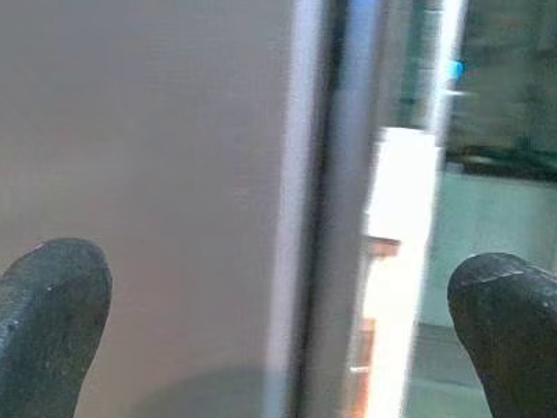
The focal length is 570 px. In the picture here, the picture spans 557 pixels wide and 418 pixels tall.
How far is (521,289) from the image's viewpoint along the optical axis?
85mm

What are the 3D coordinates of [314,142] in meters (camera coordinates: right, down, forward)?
(0.018, -0.033, 0.282)

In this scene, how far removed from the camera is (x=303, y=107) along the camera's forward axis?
0.904ft

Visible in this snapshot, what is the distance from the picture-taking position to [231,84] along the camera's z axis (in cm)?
27.4

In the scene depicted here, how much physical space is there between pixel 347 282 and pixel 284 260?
0.119 feet

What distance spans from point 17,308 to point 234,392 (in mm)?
265

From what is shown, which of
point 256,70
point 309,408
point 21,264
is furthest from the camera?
point 309,408

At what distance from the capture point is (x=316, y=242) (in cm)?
29.9

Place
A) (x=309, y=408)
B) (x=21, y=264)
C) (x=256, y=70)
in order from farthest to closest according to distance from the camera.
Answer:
(x=309, y=408), (x=256, y=70), (x=21, y=264)

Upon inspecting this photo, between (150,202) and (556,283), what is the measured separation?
0.790ft

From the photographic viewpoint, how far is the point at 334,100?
10.96 inches

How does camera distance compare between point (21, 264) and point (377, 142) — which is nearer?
point (21, 264)

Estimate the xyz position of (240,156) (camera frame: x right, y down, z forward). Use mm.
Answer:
(-19, -26, 283)

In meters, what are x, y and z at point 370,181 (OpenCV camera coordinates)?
(0.045, -0.014, 0.287)

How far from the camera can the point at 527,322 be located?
81 mm

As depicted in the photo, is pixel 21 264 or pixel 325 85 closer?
pixel 21 264

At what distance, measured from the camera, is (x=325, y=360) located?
0.32 meters

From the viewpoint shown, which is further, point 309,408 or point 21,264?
point 309,408

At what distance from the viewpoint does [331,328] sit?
0.31 m

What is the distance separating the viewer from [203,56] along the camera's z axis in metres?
0.27

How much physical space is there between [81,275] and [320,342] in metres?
0.24

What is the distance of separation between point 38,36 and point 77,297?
0.25 m

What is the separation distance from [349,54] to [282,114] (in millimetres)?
42
